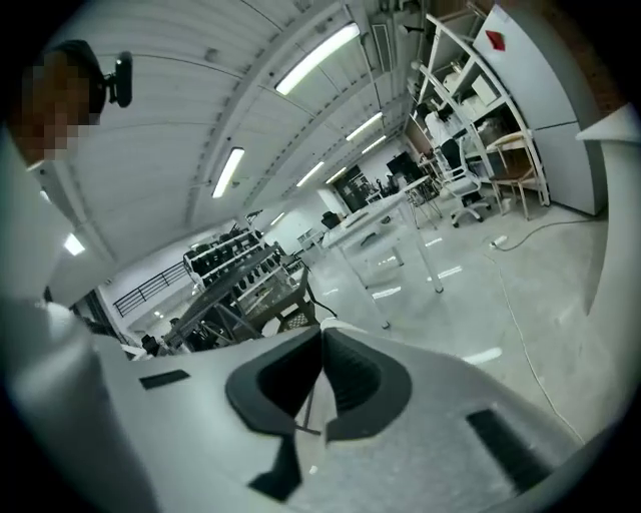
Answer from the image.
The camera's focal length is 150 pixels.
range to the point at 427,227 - 2.02 meters
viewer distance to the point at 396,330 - 0.95 meters
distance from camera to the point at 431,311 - 0.88 meters
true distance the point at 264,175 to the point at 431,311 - 4.28 meters
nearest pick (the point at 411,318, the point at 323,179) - the point at 411,318
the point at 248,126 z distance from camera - 1.93 meters
